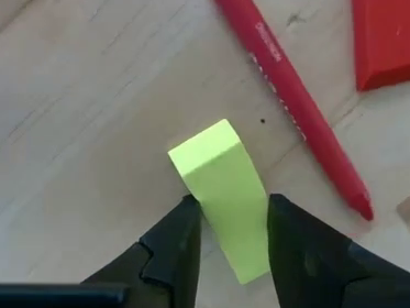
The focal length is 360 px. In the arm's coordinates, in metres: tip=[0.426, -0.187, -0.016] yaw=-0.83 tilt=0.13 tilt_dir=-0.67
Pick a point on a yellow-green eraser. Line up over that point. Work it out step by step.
Yellow-green eraser: at (222, 189)
Spot straight below the gripper: (237, 215)
Offset right in the picture ≈ -0.007 m
Offset up in the picture ≈ 0.016 m
Picture right, in the arm's axes = (cos(yaw), sin(yaw)) = (cos(-0.83), sin(-0.83)) = (0.675, -0.738)
Picture up, in the arm's axes = (-sin(yaw), cos(yaw)) = (0.738, 0.675)
Move = offset right × picture right + offset up × picture up = -0.007 × (0.675, -0.738) + 0.016 × (0.738, 0.675) = (0.007, 0.016) m
New position = tip + move = (0.426, -0.187) + (0.007, 0.016) = (0.433, -0.171) m
Distance to move = √(0.007² + 0.016²) = 0.017 m
Lined up before moving (within 0.02 m)? 0.017 < 0.02, so yes
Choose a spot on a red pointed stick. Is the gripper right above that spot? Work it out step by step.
Red pointed stick: at (291, 95)
Spot straight below the gripper: (237, 215)
Offset right in the picture ≈ 0.012 m
Offset up in the picture ≈ 0.038 m
Picture right, in the arm's axes = (cos(yaw), sin(yaw)) = (cos(-0.83), sin(-0.83)) = (0.675, -0.738)
Picture up, in the arm's axes = (-sin(yaw), cos(yaw)) = (0.738, 0.675)
Move = offset right × picture right + offset up × picture up = 0.012 × (0.675, -0.738) + 0.038 × (0.738, 0.675) = (0.036, 0.017) m
New position = tip + move = (0.426, -0.187) + (0.036, 0.017) = (0.462, -0.170) m
Distance to move = √(0.036² + 0.017²) = 0.040 m
Lined up (within 0.02 m)? 0.040 ≥ 0.02, so no
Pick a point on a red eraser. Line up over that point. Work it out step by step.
Red eraser: at (391, 18)
Spot straight below the gripper: (237, 215)
Offset right in the picture ≈ 0.035 m
Offset up in the picture ≈ 0.056 m
Picture right, in the arm's axes = (cos(yaw), sin(yaw)) = (cos(-0.83), sin(-0.83)) = (0.675, -0.738)
Picture up, in the arm's axes = (-sin(yaw), cos(yaw)) = (0.738, 0.675)
Move = offset right × picture right + offset up × picture up = 0.035 × (0.675, -0.738) + 0.056 × (0.738, 0.675) = (0.065, 0.012) m
New position = tip + move = (0.426, -0.187) + (0.065, 0.012) = (0.491, -0.175) m
Distance to move = √(0.065² + 0.012²) = 0.066 m
Lined up before moving (within 0.02 m)? 0.066 ≥ 0.02, so no
